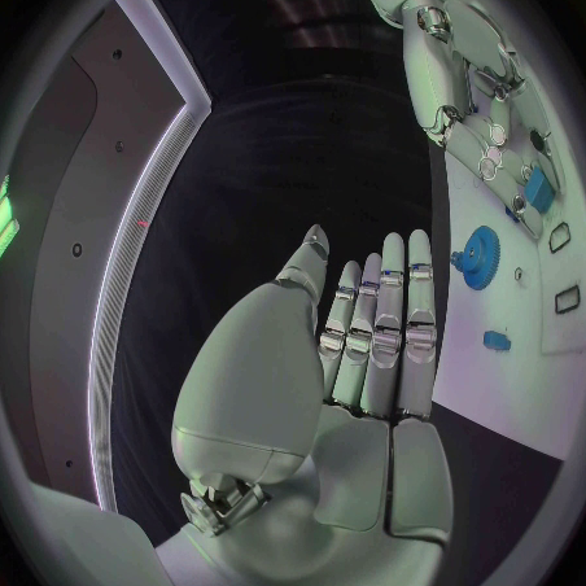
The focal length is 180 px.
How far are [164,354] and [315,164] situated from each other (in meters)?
1.000

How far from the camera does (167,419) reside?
643 mm

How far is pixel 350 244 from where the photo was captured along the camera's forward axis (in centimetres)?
52.7

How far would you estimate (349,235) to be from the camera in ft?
1.756

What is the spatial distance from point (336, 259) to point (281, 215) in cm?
25.5

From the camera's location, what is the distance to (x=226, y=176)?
0.831 metres

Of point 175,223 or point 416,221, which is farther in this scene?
point 175,223

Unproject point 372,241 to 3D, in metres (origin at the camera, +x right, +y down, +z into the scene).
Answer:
(0.244, -0.128, 0.504)

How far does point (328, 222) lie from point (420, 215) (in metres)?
0.310

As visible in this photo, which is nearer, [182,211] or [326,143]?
[326,143]

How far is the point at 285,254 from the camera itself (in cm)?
60.4

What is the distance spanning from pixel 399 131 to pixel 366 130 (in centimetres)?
14.6

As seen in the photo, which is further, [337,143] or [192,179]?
[192,179]

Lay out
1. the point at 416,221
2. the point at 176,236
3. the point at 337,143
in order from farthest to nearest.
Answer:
the point at 176,236
the point at 337,143
the point at 416,221

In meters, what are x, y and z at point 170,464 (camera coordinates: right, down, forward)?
(-0.611, 0.670, 0.579)

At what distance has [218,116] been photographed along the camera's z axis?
1122 millimetres

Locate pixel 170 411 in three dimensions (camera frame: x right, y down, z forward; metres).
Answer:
(-0.586, 0.446, 0.646)

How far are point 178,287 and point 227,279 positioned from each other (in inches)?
13.37

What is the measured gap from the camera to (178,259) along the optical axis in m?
0.831

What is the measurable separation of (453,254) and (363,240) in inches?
13.17

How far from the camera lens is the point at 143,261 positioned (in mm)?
1016

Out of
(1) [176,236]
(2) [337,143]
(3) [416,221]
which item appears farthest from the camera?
(1) [176,236]

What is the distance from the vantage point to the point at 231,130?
0.956m
